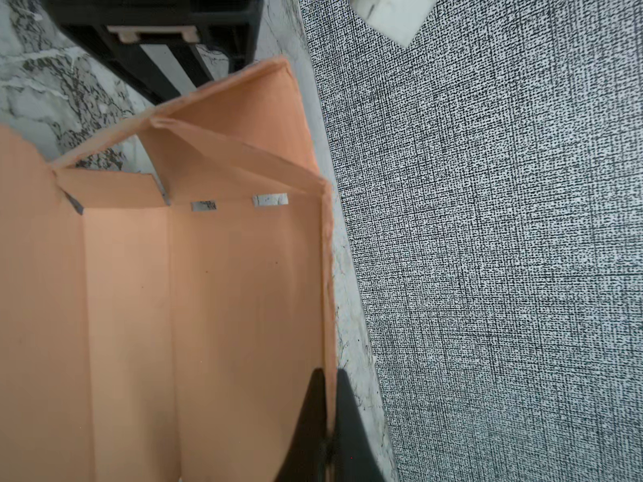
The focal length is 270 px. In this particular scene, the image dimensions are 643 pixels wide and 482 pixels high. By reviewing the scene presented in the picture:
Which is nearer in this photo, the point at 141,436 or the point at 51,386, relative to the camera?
the point at 51,386

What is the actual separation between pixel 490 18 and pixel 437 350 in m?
0.453

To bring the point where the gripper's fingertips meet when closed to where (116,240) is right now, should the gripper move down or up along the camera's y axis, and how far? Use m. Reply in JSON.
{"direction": "up", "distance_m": 0.047}

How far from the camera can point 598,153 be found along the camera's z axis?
0.299 m

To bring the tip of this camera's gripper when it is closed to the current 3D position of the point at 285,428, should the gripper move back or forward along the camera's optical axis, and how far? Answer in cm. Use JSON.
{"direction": "forward", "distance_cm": 2.4}

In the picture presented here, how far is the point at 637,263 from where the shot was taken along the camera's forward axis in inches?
11.93

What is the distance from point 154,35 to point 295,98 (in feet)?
0.180

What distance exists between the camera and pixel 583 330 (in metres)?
0.345

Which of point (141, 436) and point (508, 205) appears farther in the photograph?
point (508, 205)

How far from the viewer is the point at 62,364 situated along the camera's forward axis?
139 millimetres

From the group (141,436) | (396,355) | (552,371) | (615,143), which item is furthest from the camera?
(396,355)

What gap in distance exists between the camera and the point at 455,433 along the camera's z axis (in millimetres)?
467

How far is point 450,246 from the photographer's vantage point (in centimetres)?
40.6

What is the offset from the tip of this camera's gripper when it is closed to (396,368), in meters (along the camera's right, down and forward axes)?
(0.133, 0.168, 0.396)

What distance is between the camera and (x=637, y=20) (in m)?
0.260

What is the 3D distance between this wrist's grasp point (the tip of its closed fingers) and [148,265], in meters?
0.123

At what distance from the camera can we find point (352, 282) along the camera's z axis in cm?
43.0

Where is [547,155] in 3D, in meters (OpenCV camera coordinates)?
(0.284, -0.101, 0.324)

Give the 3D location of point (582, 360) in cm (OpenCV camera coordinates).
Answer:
(35.0, 14.9, 35.3)

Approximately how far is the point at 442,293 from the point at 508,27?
34.4cm

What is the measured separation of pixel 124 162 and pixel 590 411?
59.1 cm

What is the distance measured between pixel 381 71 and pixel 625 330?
452 mm

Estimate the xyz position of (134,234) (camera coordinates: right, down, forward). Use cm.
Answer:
(-10.4, -0.3, 15.6)

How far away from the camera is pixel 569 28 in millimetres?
288

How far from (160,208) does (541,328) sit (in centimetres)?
47.1

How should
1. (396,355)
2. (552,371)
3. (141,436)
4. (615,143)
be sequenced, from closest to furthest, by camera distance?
(141,436)
(615,143)
(552,371)
(396,355)

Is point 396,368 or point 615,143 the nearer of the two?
point 615,143
